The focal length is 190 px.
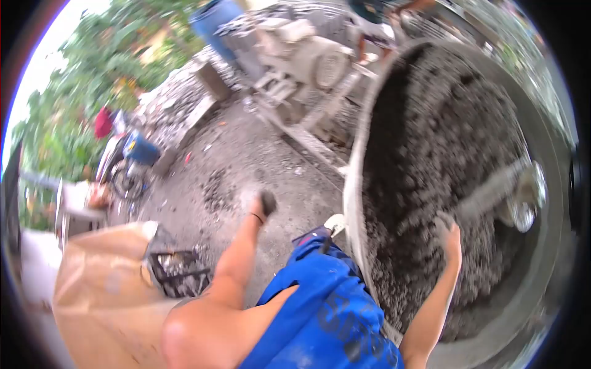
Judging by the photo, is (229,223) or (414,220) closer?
(414,220)

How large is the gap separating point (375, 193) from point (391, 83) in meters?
0.390

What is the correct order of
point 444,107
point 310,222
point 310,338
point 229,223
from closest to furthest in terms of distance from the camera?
point 310,338 → point 444,107 → point 310,222 → point 229,223

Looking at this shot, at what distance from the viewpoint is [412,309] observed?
19.63 inches

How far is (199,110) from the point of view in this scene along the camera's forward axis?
1.912 m

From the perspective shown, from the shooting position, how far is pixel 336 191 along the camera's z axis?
1.471m

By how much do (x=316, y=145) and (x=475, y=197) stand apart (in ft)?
2.668

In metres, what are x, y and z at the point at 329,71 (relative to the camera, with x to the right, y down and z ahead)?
(0.167, -0.549, 0.738)

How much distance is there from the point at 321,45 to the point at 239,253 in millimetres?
810

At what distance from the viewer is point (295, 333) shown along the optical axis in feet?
0.527

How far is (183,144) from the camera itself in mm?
1896

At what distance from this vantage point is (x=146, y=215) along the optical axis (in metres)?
2.015

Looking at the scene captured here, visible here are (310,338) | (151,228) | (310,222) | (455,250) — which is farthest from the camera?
(310,222)

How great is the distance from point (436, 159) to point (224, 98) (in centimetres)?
210.4

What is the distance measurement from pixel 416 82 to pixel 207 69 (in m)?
1.775

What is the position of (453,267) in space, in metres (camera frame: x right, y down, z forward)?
(0.376, 0.178, 0.300)

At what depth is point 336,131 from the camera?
3.910ft

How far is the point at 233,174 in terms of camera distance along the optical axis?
69.00 inches

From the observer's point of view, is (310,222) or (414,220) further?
(310,222)

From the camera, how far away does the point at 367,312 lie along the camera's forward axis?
10.47 inches

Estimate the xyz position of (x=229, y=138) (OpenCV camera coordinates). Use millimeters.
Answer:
(-654, -547, 1854)

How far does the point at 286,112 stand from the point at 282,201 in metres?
0.806
